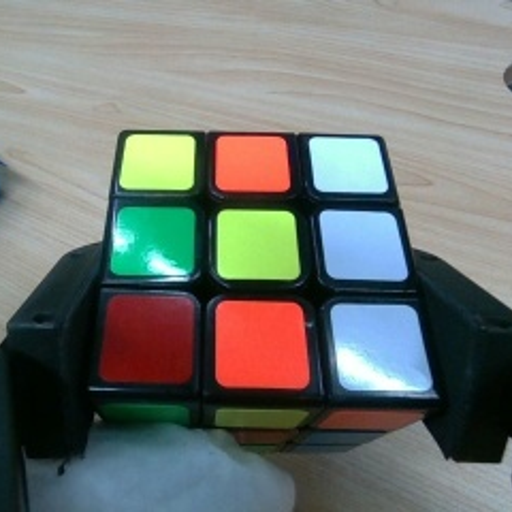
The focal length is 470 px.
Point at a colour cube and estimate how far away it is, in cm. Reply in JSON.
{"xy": [261, 342], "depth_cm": 6.6}
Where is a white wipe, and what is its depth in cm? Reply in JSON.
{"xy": [161, 466], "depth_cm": 7.2}
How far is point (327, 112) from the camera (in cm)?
27.1
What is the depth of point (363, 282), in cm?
7.1
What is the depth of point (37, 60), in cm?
35.6
